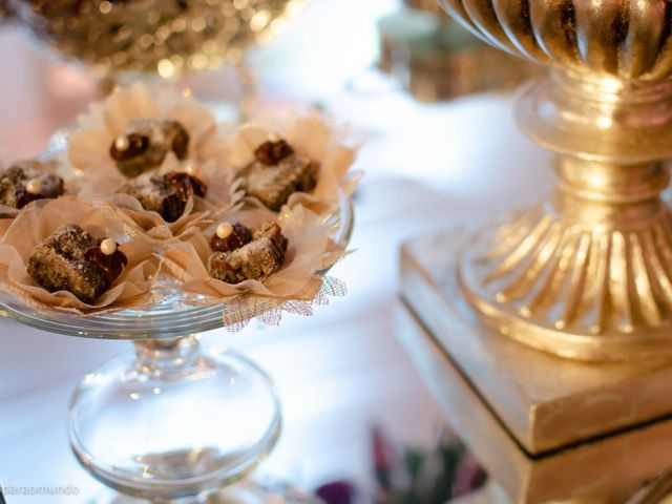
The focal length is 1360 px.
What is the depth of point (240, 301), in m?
0.51
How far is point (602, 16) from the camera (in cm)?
51.8
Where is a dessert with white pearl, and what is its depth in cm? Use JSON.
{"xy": [77, 263], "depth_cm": 51.2}
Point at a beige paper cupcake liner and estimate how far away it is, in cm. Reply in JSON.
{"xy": [273, 287], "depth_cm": 52.0}
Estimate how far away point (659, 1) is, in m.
0.51
